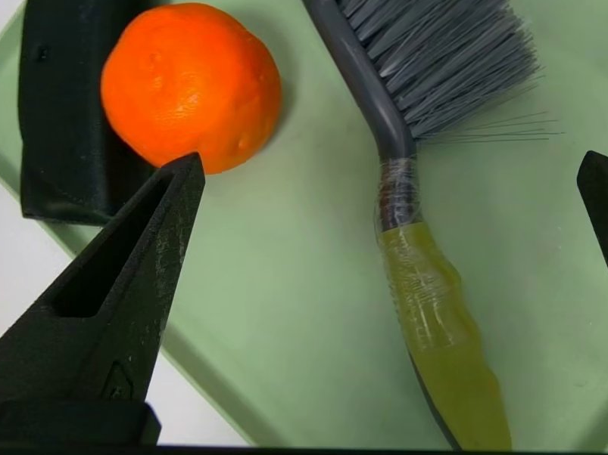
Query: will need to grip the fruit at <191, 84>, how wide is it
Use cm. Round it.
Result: 7 cm
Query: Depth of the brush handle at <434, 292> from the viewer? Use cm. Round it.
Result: 19 cm
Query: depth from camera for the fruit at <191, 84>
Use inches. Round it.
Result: 7 in
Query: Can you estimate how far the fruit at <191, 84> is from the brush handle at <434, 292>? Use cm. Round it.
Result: 12 cm
